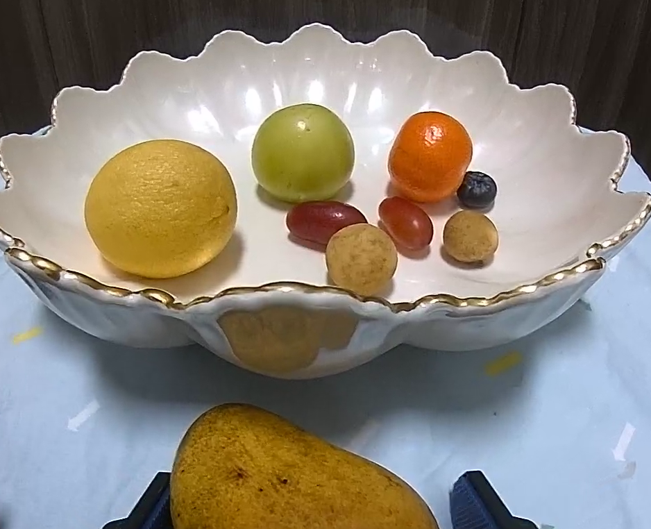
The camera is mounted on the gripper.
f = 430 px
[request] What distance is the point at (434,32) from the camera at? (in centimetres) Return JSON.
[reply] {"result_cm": 45.3}
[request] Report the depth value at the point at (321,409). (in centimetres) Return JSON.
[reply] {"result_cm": 12.6}
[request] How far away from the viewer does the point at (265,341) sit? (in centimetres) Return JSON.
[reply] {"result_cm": 8.1}
